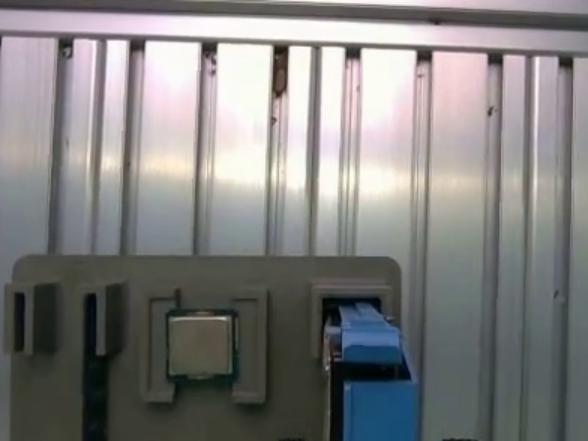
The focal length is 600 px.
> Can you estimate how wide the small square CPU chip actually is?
1.4 inches.
